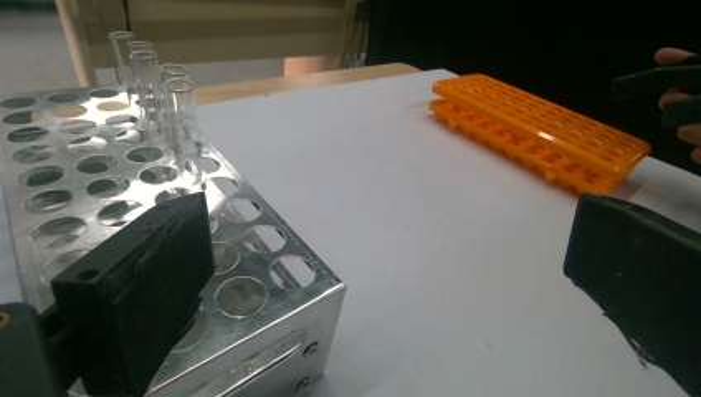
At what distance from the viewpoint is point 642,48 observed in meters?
0.890

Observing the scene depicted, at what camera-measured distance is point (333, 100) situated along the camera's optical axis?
0.504 metres

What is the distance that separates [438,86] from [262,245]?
1.278ft

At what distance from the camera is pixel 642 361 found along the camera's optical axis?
0.233m

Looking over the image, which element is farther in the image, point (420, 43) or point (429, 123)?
point (420, 43)

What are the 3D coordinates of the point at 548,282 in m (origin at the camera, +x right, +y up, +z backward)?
(0.155, -0.065, -0.280)

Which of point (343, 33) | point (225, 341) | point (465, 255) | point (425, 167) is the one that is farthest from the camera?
point (343, 33)

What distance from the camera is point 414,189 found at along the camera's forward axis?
35.5 cm

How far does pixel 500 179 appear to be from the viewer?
0.398 m

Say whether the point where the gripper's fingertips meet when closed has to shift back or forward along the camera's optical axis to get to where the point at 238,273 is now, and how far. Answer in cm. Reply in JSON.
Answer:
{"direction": "forward", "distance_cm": 3.9}

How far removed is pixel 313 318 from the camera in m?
0.153

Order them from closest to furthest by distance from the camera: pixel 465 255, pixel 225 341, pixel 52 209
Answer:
pixel 225 341
pixel 52 209
pixel 465 255

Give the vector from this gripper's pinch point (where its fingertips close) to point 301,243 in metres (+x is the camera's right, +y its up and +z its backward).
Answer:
(-0.033, -0.020, -0.060)

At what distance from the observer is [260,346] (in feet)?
0.446

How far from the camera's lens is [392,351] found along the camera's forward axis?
0.695 feet

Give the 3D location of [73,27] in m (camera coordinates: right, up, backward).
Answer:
(-0.970, 0.601, -1.249)

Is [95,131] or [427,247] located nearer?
[95,131]

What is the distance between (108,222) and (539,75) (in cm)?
127.5

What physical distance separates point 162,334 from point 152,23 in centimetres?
163.8

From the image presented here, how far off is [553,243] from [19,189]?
1.224 feet

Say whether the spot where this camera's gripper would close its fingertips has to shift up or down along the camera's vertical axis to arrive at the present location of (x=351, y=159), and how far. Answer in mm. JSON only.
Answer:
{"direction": "up", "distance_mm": 43}

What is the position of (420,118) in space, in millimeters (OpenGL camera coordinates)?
(98, 112, -499)

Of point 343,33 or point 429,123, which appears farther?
point 343,33

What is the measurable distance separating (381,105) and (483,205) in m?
0.234

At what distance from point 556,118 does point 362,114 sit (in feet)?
0.790

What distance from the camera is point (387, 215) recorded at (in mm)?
315

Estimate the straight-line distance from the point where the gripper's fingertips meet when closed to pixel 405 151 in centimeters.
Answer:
31.4
